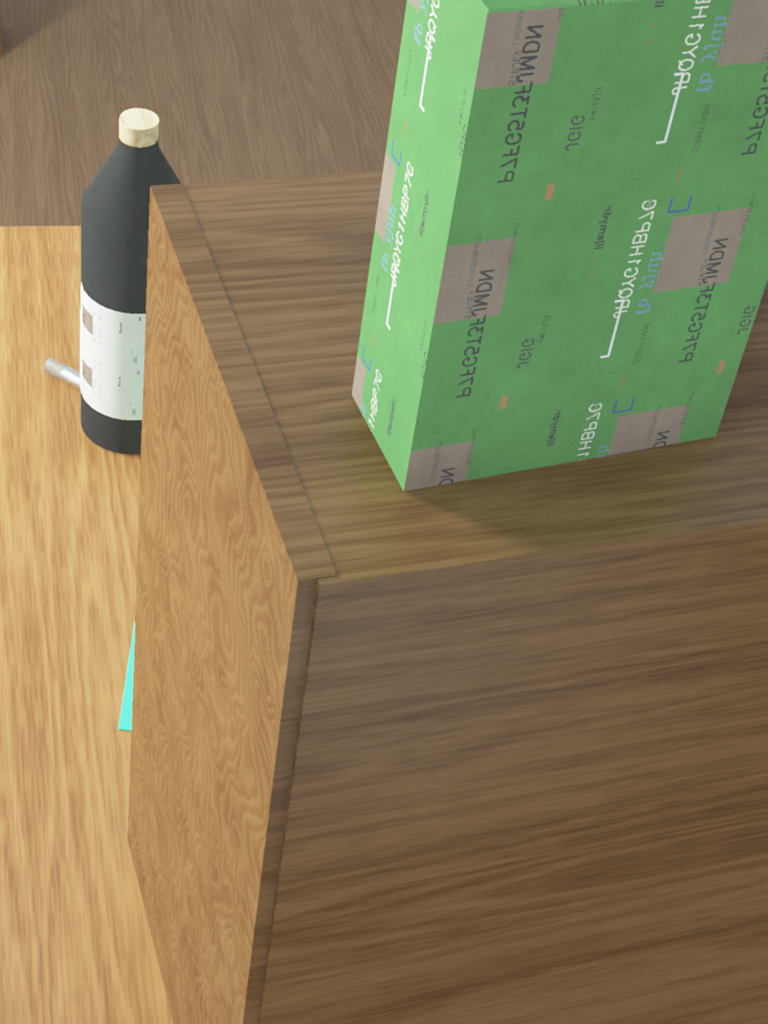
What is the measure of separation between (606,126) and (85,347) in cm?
91.6

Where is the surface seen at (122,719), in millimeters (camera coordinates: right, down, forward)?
(-198, 157, 1357)

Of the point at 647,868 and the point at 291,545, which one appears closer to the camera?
the point at 291,545

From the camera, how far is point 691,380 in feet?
2.548

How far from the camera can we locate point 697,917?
3.322ft

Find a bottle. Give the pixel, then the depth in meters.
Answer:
(118, 283), 1.441 meters

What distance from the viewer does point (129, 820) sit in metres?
1.258

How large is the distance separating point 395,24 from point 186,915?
2.722 m

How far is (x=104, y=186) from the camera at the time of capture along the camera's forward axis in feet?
4.614

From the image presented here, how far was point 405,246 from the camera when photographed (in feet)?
2.330

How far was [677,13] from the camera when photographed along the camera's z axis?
2.082 ft

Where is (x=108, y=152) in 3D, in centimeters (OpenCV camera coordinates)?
(-47.3, -61.7, 307.8)

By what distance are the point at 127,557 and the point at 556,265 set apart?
2.758 feet

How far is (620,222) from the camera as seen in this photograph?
69.6cm

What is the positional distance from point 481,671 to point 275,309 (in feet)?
0.645

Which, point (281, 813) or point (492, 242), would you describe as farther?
point (281, 813)

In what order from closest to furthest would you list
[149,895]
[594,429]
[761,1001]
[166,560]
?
[594,429] → [166,560] → [761,1001] → [149,895]

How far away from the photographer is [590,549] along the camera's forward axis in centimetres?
75.1
